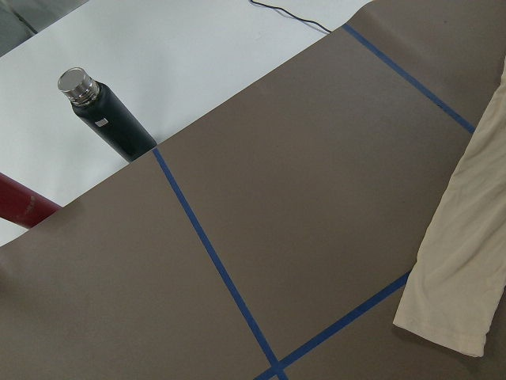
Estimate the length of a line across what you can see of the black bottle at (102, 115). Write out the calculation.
Actual size: about 6.6 cm
Edge pixels: (91, 127), (119, 100)
Size in pixels = sqrt((119 - 91)^2 + (127 - 100)^2) = 39 px
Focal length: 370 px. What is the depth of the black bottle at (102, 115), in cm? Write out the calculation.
Distance = focal length * actual size / size in pixels = 370 * 6.6 / 39 = 62.6 cm
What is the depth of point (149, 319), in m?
0.510
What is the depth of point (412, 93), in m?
0.563
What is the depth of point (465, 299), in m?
0.428
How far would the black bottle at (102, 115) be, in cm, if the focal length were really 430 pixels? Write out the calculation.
Distance = focal length * actual size / size in pixels = 430 * 6.6 / 39 = 72.8 cm
